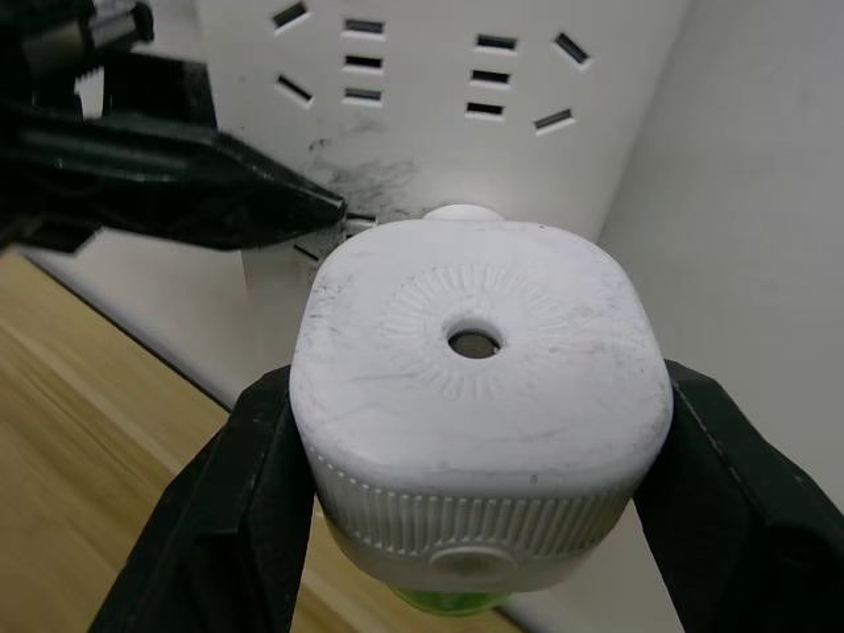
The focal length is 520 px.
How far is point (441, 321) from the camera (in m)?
0.081
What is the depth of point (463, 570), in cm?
7.6
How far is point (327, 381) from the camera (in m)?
0.072
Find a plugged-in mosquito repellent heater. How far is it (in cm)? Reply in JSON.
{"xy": [482, 389], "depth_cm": 7.2}
